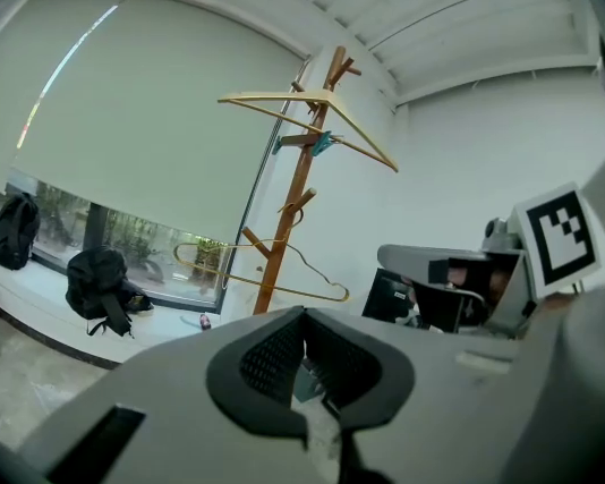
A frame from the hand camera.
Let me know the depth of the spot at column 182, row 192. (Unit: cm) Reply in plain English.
The depth is 81.6 cm.

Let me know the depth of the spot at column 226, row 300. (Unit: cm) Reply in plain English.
The depth is 105.3 cm.

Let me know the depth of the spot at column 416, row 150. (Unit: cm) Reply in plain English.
The depth is 120.9 cm.

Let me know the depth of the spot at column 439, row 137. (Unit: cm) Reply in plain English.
The depth is 105.1 cm.

